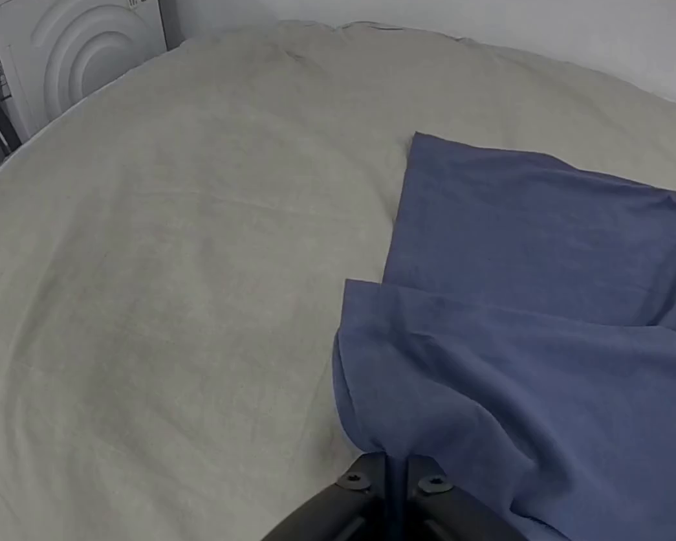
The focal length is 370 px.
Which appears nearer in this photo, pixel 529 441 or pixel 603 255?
pixel 529 441

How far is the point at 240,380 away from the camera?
191 mm

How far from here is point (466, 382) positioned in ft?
0.540

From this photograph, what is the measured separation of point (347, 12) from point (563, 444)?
109.6 cm

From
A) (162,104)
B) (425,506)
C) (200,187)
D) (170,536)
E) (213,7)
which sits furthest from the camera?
(213,7)

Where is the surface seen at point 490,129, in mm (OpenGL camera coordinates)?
(164, 161, -369)

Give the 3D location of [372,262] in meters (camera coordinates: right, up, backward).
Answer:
(0.022, 0.005, -0.240)

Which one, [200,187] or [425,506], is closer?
[425,506]

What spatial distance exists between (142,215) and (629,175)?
0.494 metres

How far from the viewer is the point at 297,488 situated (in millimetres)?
152

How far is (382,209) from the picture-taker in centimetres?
27.4

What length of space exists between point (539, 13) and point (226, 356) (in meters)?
1.019

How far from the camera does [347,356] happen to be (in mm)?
182

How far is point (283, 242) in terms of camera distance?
259mm

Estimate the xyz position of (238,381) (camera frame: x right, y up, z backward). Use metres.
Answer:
(-0.055, -0.059, -0.191)

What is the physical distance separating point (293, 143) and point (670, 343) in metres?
0.356

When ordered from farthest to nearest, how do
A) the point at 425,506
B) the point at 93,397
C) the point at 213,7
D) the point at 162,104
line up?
1. the point at 213,7
2. the point at 162,104
3. the point at 93,397
4. the point at 425,506

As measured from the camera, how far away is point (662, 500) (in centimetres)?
11.0

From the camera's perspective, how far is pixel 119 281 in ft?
0.822

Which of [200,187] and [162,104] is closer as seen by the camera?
[200,187]

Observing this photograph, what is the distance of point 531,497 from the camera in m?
0.126

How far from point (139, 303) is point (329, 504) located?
0.696 feet
